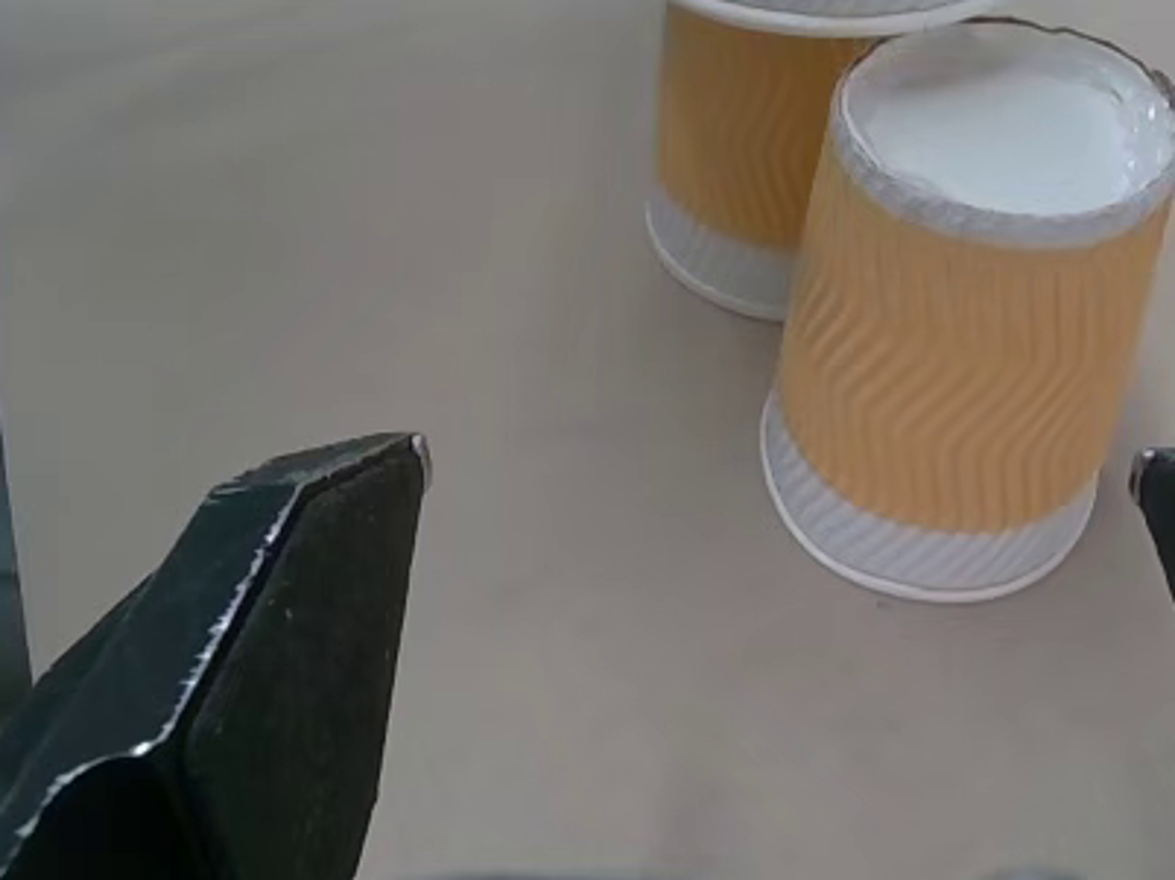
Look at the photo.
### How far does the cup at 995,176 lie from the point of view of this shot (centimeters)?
16.4 cm.

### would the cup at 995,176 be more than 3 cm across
Yes.

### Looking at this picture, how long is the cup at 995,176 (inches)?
4.0 in.

